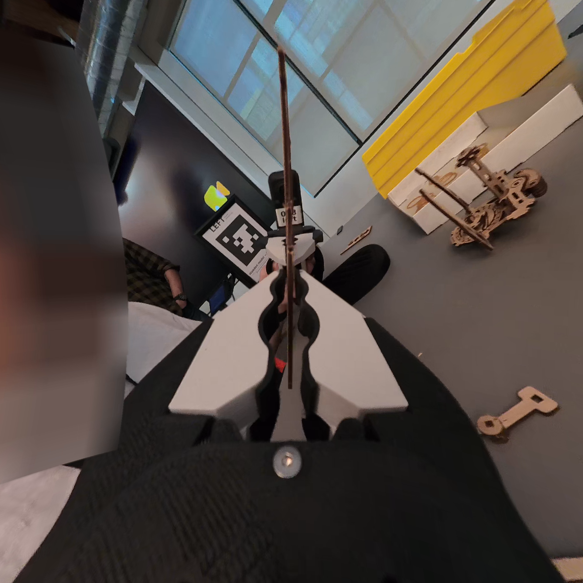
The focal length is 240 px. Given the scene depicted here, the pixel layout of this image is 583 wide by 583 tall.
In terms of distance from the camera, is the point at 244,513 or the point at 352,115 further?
the point at 352,115

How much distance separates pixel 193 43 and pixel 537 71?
3224 millimetres

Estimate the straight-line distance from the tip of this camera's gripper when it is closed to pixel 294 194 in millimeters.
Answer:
248

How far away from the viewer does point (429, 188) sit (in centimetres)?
41.2

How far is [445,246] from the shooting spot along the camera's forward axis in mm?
271

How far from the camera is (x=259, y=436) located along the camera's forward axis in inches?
10.91

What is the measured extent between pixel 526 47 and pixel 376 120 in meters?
2.51

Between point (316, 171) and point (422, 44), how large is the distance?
1.30 meters

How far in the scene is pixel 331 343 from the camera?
0.274 feet

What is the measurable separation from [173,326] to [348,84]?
2868 millimetres

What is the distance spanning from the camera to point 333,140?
256.3cm

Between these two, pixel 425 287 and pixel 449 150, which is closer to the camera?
pixel 425 287

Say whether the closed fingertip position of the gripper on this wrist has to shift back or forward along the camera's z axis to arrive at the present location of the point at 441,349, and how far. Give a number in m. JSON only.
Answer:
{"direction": "forward", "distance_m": 0.033}

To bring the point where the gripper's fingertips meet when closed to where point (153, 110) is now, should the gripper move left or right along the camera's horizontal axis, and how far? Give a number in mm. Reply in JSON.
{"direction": "left", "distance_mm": 758}

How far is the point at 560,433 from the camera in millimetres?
109

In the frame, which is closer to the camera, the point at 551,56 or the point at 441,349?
the point at 441,349

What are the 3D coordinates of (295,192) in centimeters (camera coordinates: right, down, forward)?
(0.7, -14.6, 36.3)

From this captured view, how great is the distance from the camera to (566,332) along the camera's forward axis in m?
0.13

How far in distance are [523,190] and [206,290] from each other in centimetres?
191.7

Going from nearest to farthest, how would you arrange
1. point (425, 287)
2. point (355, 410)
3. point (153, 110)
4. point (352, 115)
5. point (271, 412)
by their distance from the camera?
point (355, 410) < point (425, 287) < point (271, 412) < point (153, 110) < point (352, 115)

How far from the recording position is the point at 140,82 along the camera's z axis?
2410 mm

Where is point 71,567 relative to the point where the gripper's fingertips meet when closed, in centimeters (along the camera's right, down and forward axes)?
(-3.3, 5.6, -11.5)

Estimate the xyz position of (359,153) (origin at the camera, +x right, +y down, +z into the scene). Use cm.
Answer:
(70.2, -143.0, 254.1)

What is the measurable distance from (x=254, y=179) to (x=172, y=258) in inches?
55.88

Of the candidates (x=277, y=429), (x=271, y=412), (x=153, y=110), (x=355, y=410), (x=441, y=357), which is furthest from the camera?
(x=153, y=110)

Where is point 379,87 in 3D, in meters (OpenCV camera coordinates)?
(0.821, -1.902, 2.278)

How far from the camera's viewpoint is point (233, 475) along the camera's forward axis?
4.8 cm
